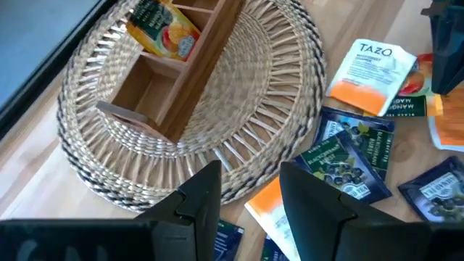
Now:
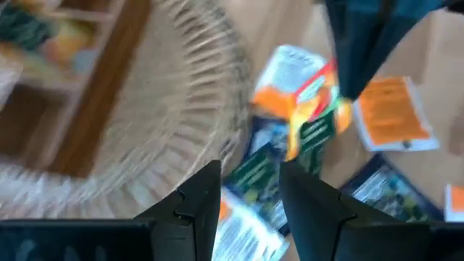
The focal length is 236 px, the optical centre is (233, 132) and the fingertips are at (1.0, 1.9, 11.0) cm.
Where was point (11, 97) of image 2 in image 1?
[135, 64]
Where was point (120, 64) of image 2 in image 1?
[214, 51]
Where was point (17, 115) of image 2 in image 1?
[137, 78]
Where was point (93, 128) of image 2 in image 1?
[191, 99]
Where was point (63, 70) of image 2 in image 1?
[171, 52]
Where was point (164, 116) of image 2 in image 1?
[246, 98]
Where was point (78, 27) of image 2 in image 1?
[185, 20]
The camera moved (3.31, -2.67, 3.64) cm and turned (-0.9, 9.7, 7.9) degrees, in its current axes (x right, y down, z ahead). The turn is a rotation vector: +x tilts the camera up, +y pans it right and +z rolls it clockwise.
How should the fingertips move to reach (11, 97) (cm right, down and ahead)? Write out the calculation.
Same point in image 1: (135, 64)
Lens distortion: small
With the camera's turn undone = (135, 64) rotated by (0.9, -9.7, -7.9) degrees = (74, 72)
Parallax in x = 74 - 11 = 63 px
Pixels from centre = 74 - 233 = -159 px
Depth = (focal length * move right - pixels from centre * move ahead) / parallax = (236 * 3.31 - (-159) * 3.64) / 63 = (781.16 - (-578.76)) / 63 = 1359.92 / 63 = 21.6 cm
Right of the camera ≈ -20.6 cm
Down from the camera ≈ -3.3 cm
Offset = (right, down, depth) - fingertips = (-20.6, -3.3, 21.6) - (1.0, 1.9, 11.0) = (-21.6, -5.2, 10.6) cm
Between the fingers? no
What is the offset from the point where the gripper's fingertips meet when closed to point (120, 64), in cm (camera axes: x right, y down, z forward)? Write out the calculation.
Same point in image 1: (214, 51)
Lens distortion: small
With the camera's turn undone = (214, 51) rotated by (0.9, -9.7, -7.9) degrees = (161, 50)
Parallax in x = 161 - 120 = 41 px
Pixels from centre = 161 - 233 = -72 px
Depth = (focal length * move right - pixels from centre * move ahead) / parallax = (236 * 3.31 - (-72) * 3.64) / 41 = (781.16 - (-262.08)) / 41 = 1043.24 / 41 = 25.4 cm
Right of the camera ≈ -12.3 cm
Down from the camera ≈ -7.4 cm
Offset = (right, down, depth) - fingertips = (-12.3, -7.4, 25.4) - (1.0, 1.9, 11.0) = (-13.3, -9.3, 14.4) cm
Between the fingers? no
